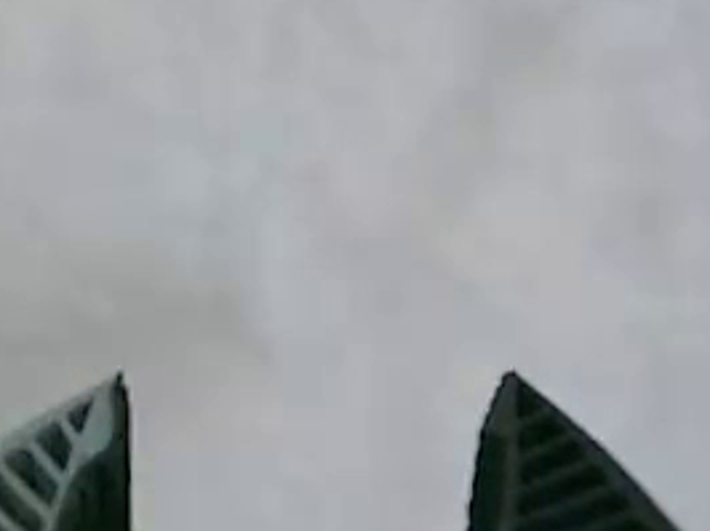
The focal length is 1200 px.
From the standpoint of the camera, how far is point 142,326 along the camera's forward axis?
184 millimetres

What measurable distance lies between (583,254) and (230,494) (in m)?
0.063

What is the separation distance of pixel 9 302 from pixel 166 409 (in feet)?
0.098

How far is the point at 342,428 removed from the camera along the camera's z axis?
183 millimetres

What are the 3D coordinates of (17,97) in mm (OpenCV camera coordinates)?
(-53, -26, 184)

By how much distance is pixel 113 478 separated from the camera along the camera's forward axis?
11.7 cm

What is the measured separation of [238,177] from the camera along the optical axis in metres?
0.183

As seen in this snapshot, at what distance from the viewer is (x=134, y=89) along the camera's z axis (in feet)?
0.600

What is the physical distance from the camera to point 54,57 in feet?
0.601

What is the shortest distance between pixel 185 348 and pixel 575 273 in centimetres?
5.9

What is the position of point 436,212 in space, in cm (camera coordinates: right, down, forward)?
(1.2, -0.8, 18.2)

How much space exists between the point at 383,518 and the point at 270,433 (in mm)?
20

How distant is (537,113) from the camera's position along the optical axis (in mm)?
181

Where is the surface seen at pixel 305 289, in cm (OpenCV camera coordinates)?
(-0.7, 0.4, 18.2)

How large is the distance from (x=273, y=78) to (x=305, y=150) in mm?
12

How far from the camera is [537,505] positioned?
0.363 ft

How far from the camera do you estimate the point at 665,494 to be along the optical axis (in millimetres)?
181

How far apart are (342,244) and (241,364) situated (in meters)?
0.024
